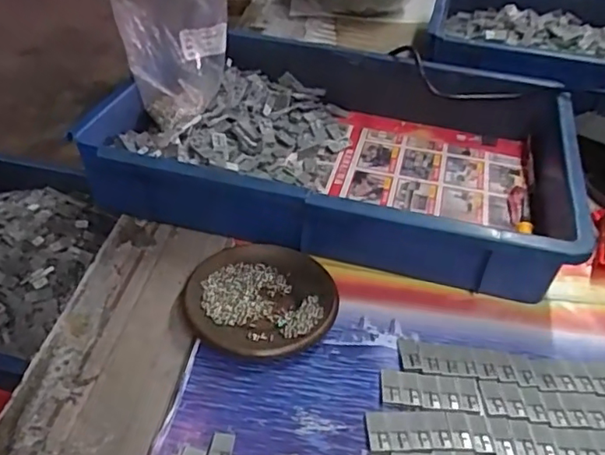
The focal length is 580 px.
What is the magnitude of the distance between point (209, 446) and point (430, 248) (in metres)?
0.214

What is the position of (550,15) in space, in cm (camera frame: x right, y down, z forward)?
(37.4, -32.1, 87.8)

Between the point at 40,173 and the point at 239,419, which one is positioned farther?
the point at 40,173

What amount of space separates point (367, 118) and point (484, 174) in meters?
0.158

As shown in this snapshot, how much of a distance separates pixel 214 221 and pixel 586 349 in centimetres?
31.5

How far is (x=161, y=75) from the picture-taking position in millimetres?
592

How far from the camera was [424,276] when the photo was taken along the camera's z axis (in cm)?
48.5

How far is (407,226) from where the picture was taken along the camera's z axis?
1.431ft

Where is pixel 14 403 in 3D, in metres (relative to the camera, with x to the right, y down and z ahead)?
(-0.188, 0.115, 0.386)

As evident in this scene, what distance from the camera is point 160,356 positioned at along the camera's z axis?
1.387 ft

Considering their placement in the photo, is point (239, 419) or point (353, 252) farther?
point (353, 252)

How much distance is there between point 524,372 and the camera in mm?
418

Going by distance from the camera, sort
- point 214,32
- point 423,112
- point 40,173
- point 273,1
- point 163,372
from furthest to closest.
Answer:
1. point 273,1
2. point 40,173
3. point 423,112
4. point 214,32
5. point 163,372

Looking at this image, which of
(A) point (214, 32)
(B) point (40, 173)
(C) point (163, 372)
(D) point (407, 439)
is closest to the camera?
(D) point (407, 439)

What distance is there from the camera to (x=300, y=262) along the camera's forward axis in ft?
1.572

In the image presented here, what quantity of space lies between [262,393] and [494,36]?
0.656 meters

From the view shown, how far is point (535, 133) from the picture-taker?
2.123 feet

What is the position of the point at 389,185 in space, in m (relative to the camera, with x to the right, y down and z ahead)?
(0.088, -0.042, 0.592)

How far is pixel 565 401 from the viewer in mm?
402

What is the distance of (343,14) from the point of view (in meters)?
0.967

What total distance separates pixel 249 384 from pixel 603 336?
27.5 cm

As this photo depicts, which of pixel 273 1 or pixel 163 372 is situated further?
pixel 273 1

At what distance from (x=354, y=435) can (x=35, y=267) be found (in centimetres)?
42.8
